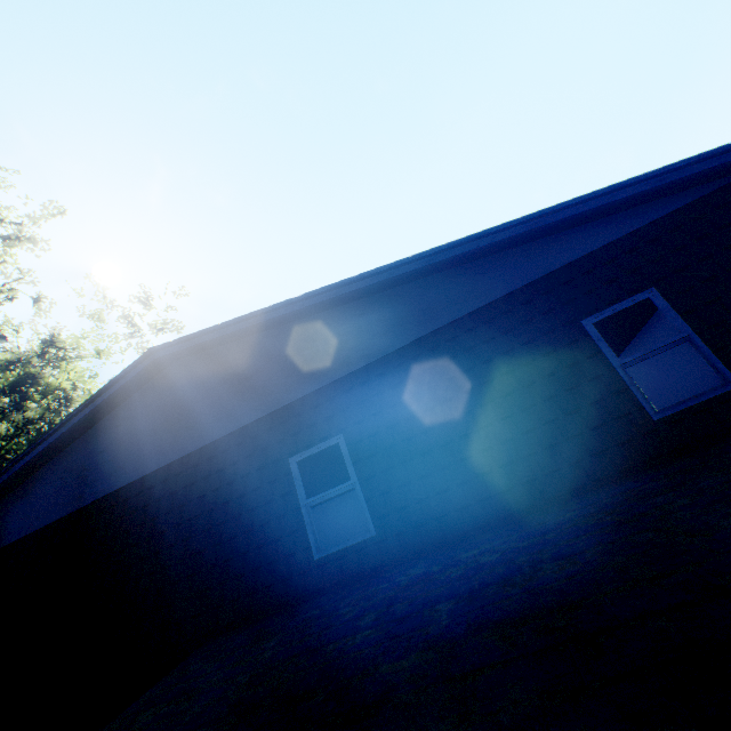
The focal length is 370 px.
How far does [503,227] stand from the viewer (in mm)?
5531

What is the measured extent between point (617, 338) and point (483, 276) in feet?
18.5

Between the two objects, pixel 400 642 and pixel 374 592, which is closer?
pixel 400 642

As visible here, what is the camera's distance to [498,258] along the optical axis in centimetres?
605

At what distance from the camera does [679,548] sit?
2.61 m

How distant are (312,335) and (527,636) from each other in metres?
5.41

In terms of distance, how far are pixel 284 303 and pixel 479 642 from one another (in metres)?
5.45

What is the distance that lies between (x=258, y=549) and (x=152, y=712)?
217 cm

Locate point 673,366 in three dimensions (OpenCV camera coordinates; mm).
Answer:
(7455, 14, 8852)

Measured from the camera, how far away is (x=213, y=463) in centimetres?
665

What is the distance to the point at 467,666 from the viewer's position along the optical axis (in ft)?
7.74

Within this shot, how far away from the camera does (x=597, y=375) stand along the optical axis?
16.4 ft

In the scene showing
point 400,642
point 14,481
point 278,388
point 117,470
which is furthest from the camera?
point 14,481

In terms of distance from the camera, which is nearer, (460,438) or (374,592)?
(374,592)

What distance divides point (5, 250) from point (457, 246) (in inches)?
884

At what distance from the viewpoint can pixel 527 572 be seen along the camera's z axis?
3.25 meters

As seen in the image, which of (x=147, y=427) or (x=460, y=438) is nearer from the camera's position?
(x=460, y=438)

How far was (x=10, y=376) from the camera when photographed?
2006 centimetres

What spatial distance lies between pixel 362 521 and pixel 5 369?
1771 cm

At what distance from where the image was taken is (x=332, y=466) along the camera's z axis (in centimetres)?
1065

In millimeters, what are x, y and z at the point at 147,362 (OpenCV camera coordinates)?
(-4353, -57, 7312)

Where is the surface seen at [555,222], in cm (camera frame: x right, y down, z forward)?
(281, -212, 540)

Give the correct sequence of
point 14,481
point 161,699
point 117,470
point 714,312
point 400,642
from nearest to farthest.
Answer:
point 400,642 → point 161,699 → point 714,312 → point 117,470 → point 14,481
